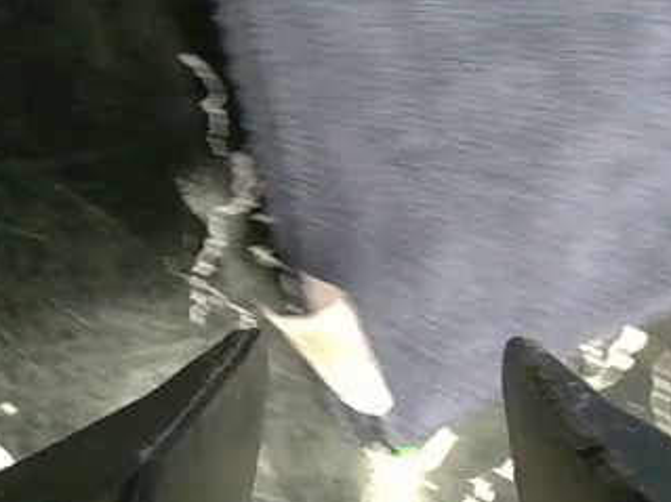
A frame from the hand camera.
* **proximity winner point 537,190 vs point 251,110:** point 251,110
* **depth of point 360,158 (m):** 0.16
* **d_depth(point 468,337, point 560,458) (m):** 0.10
